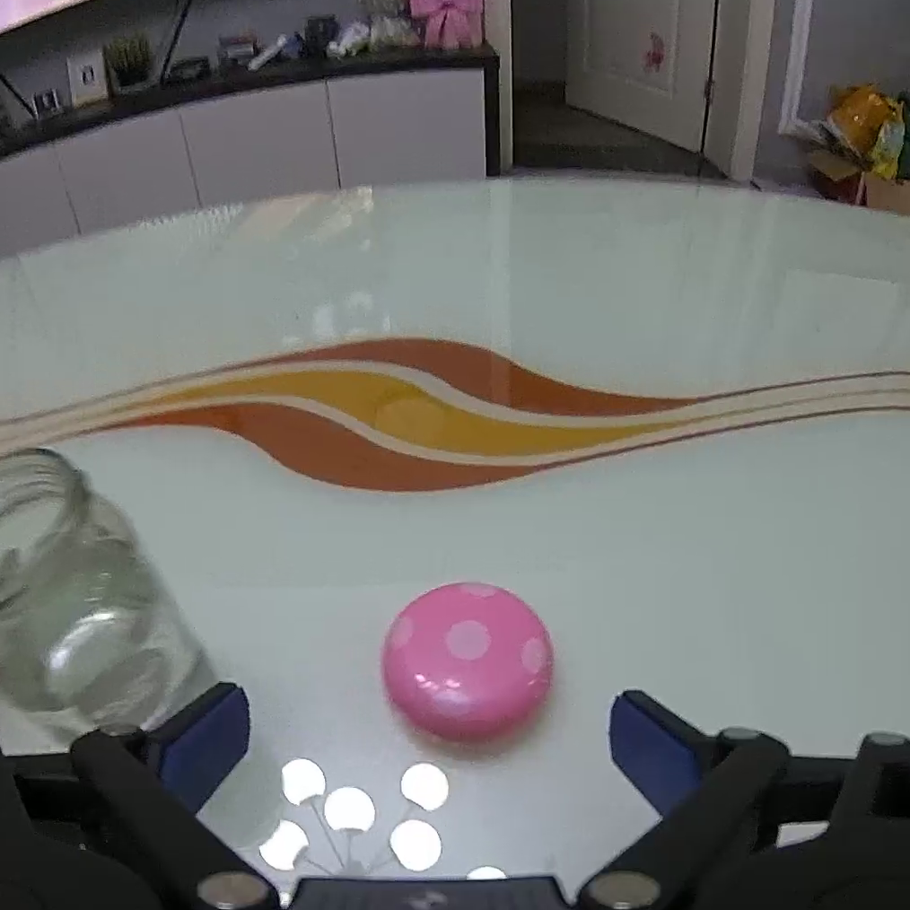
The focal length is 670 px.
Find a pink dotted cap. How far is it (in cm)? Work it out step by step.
Pixel: (466, 655)
Edges: (381, 662), (552, 662)
Apparent size = 552 - 381 = 171 px
Physical size ~ 6.3 cm
Distance = focal length * physical size / apparent size = 670 * 6.3 / 171 = 24.7 cm
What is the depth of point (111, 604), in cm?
17.7
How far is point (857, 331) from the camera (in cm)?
40.1
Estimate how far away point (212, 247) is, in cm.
49.9
